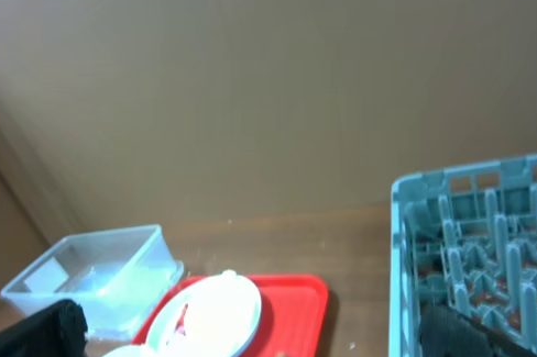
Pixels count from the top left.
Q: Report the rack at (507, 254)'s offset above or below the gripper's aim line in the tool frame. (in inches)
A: down 5.3
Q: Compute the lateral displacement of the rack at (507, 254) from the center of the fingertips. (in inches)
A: right 10.0
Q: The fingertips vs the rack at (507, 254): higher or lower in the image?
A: lower
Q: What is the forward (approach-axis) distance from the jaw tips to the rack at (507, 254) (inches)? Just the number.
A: 8.7
